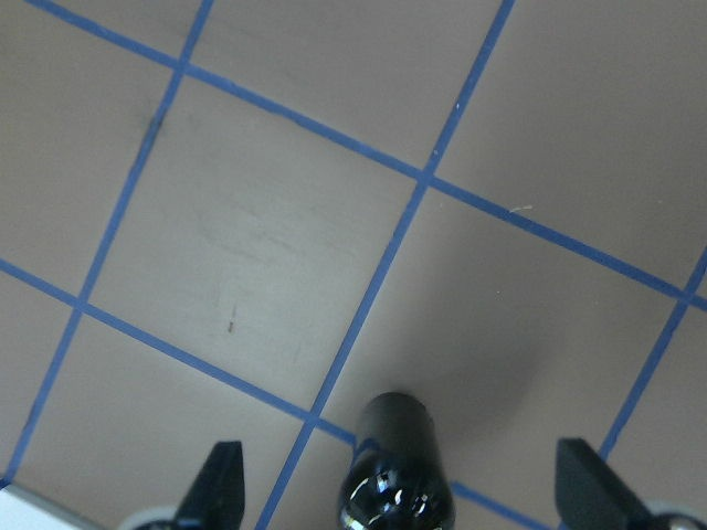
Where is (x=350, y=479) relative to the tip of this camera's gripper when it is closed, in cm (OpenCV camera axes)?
(-1.7, 7.5, 15.5)

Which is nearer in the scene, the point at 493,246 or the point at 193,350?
the point at 493,246

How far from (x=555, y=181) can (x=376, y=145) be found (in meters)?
0.156

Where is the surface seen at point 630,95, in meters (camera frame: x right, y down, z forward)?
(0.228, -0.141, 0.427)

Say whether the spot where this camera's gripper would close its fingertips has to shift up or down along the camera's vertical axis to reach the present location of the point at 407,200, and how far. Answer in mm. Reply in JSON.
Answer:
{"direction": "up", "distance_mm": 114}

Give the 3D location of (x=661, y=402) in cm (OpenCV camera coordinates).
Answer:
(26.1, 11.9, 43.9)

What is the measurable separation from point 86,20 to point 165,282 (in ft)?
0.818

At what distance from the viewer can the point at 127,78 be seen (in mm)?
464

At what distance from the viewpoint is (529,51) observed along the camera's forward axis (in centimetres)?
43.2

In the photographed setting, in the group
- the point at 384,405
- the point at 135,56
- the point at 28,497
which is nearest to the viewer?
the point at 384,405

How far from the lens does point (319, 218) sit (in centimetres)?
45.5

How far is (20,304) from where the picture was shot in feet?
1.590

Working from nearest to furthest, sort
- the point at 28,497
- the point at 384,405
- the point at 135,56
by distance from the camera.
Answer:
1. the point at 384,405
2. the point at 135,56
3. the point at 28,497

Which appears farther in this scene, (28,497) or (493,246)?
(28,497)

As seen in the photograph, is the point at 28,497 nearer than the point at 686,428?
No

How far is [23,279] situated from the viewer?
19.01 inches

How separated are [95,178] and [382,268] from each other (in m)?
0.278

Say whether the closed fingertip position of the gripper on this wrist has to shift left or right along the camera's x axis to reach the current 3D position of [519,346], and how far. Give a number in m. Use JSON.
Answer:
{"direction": "right", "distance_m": 0.129}

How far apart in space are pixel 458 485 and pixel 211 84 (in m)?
0.422

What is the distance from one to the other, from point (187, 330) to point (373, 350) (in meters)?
0.173

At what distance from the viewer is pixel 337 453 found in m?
0.466

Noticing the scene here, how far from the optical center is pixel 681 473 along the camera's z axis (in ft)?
1.446

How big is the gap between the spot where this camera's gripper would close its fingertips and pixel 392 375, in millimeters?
301

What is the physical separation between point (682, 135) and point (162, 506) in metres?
0.570

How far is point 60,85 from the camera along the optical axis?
18.49 inches

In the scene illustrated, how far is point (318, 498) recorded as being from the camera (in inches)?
18.49

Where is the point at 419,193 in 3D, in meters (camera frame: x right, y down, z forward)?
(0.053, -0.061, 0.447)
